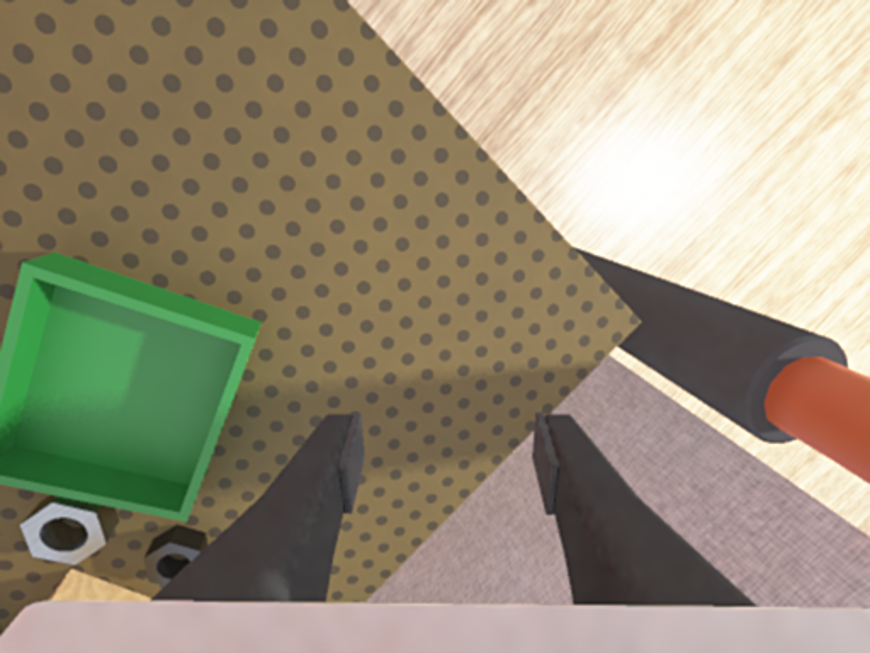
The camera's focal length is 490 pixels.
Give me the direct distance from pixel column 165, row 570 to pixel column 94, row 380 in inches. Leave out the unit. 5.2
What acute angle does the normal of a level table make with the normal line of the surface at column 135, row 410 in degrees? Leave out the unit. 0
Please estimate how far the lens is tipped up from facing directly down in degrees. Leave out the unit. 22
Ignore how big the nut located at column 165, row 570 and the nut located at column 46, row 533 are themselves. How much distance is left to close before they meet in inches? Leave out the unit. 0.9
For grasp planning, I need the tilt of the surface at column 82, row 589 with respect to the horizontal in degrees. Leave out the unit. 90
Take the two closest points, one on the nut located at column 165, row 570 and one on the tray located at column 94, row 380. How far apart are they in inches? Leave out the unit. 1.1
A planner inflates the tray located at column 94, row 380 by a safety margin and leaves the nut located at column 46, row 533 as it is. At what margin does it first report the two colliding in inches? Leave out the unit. 0.5
